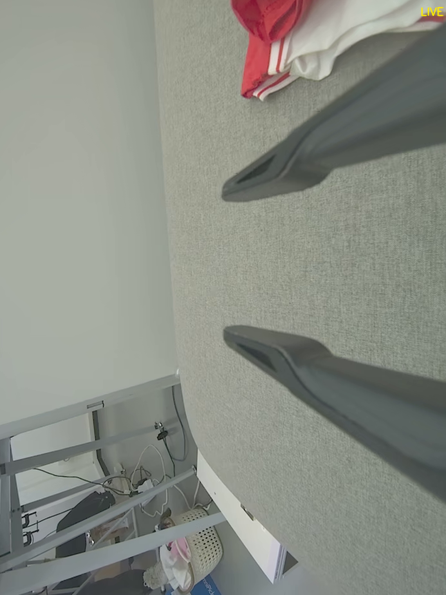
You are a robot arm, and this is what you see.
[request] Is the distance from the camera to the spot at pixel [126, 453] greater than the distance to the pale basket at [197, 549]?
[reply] Yes
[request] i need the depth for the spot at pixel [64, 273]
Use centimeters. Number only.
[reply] 58.9
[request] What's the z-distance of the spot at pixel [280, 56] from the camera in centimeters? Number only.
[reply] 20.7
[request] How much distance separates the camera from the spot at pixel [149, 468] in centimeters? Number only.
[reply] 196.5
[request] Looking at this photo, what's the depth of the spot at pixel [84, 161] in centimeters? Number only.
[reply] 57.2
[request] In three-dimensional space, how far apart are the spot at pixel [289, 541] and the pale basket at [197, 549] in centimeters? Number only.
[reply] 113.8
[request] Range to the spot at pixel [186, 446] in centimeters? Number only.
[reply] 145.2
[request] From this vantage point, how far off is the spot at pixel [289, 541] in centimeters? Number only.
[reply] 34.9
